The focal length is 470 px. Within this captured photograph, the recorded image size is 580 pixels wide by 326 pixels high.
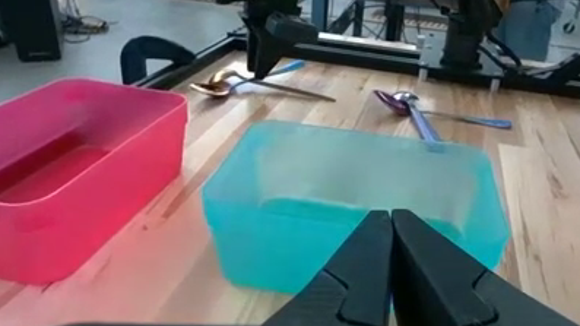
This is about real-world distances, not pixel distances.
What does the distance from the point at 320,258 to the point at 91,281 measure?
150 mm

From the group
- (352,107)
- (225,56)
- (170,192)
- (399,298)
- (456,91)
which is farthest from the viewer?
(225,56)

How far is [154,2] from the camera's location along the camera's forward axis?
4.836m

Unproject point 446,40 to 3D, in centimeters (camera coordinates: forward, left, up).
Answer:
(69.1, -23.8, 18.7)

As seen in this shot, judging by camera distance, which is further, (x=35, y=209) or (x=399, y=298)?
(x=35, y=209)

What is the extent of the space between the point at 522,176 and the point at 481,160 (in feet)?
0.448

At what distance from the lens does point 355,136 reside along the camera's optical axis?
1.279ft

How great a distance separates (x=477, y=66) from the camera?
2.243 feet

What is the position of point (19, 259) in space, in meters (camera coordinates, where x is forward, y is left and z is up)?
(0.313, 0.163, -0.059)

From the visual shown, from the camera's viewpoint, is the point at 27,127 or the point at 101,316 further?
the point at 27,127

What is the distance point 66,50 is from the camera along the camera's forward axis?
140.21 inches

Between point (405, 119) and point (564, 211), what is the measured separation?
0.223 m

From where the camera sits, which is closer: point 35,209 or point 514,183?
point 35,209

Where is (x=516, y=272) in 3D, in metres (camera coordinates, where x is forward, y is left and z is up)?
(0.328, -0.165, -0.080)

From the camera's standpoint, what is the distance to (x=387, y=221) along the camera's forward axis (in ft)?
0.316

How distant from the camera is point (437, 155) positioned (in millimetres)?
378

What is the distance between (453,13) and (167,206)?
49.2 cm

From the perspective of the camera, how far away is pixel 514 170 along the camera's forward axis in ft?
1.511

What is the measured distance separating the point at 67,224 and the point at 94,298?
49mm

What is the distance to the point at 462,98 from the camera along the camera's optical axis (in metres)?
0.633

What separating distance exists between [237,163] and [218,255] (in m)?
0.072

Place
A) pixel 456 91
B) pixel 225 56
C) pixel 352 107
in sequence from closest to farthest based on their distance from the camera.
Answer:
pixel 352 107
pixel 456 91
pixel 225 56

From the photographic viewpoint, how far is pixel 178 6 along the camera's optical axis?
15.394 feet
